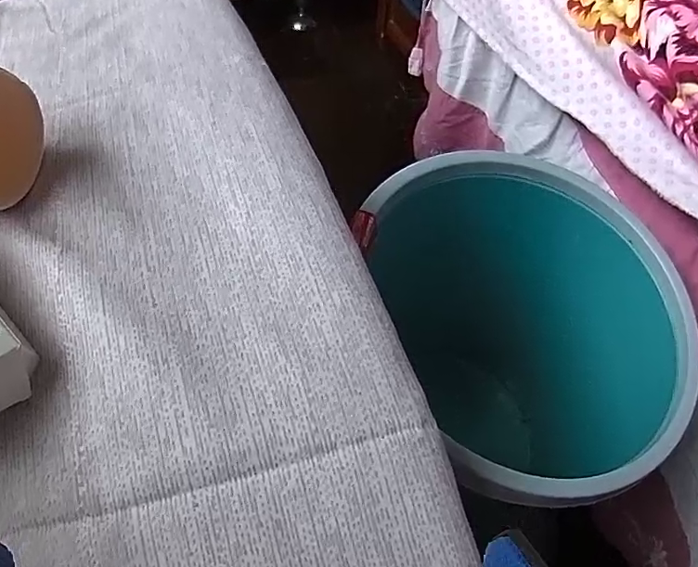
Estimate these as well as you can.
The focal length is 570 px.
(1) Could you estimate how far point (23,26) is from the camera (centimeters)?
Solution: roughly 38.6 cm
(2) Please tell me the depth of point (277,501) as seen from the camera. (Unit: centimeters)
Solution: roughly 19.1 cm
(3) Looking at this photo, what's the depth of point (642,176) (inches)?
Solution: roughly 14.8 in
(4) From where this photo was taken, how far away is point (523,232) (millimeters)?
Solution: roughly 426 mm
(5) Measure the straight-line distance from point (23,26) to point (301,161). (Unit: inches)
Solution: roughly 11.8 in
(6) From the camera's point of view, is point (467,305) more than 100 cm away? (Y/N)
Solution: N
